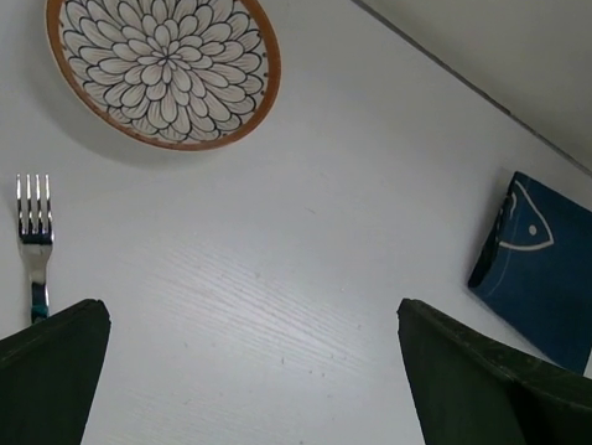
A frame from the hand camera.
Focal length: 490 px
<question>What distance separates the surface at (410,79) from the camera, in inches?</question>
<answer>23.7 in</answer>
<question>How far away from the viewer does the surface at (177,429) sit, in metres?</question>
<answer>0.368 m</answer>
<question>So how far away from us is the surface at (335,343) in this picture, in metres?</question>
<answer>0.455 m</answer>
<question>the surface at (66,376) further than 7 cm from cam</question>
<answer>yes</answer>
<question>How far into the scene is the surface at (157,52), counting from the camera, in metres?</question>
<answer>0.450 m</answer>
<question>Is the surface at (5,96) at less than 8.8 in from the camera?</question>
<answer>no</answer>
